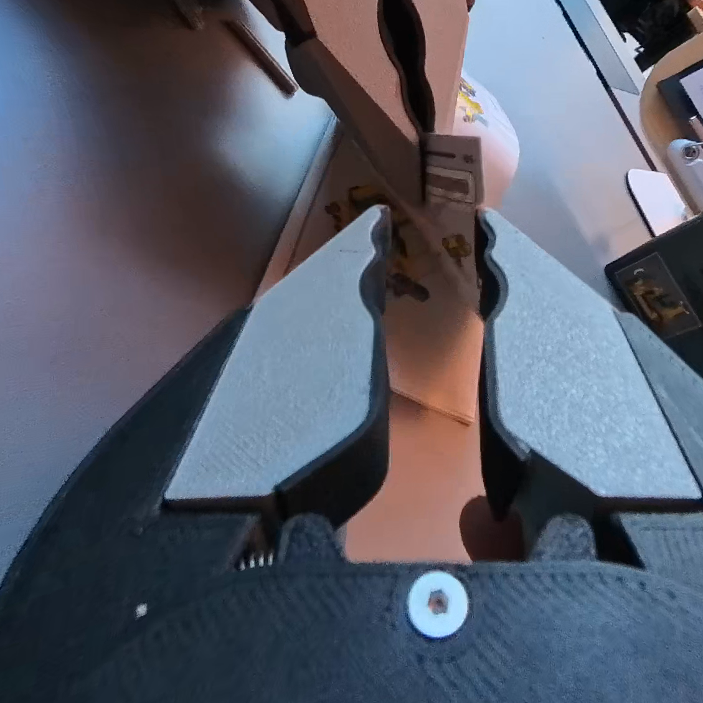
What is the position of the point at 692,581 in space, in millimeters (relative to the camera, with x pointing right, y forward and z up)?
(38, 55, -25)

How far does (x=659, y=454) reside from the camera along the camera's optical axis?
66mm

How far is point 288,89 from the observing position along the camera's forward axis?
0.216m

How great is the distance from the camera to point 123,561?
0.221ft

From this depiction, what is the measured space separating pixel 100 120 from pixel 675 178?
351 mm

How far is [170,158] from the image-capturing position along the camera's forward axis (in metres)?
0.178

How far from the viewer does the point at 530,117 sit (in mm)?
337

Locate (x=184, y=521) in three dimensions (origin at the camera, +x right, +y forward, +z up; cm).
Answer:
(-1.9, 7.0, -1.9)

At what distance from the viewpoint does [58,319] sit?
149 mm

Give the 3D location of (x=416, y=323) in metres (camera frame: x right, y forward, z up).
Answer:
(0.029, 0.213, 0.014)

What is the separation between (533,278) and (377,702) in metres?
0.074

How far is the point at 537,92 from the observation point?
0.358 metres

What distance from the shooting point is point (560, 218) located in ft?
1.016

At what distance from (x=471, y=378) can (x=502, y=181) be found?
0.111 meters

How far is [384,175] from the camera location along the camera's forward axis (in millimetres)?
160
